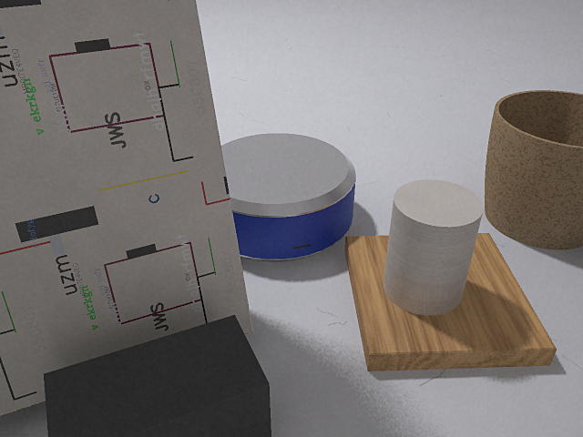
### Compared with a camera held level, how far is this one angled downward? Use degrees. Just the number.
35

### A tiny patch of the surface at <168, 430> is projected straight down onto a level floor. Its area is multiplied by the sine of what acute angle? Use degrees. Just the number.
0

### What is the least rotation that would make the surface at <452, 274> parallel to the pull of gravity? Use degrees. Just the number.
0

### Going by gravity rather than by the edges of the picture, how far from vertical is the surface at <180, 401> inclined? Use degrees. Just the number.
90

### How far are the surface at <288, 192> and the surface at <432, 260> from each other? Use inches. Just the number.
3

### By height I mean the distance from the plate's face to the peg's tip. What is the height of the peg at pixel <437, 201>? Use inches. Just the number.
2

